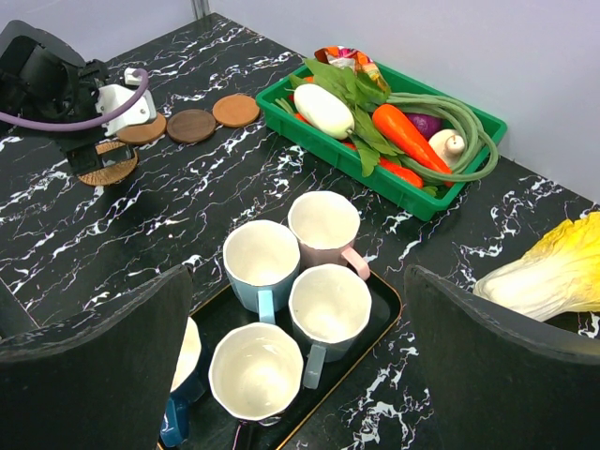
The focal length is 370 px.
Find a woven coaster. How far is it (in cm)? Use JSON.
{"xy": [105, 177], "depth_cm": 59.5}
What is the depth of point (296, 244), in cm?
40.1
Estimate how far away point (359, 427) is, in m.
0.404
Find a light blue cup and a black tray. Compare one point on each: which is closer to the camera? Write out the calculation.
Light blue cup: pixel (261, 250), depth ≈ 42.0 cm
Black tray: pixel (221, 314), depth ≈ 46.7 cm
Compare the depths: 42.0 < 46.7
Closer to the camera: light blue cup
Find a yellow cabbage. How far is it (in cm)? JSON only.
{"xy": [555, 278], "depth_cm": 43.3}
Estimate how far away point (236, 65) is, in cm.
80.1
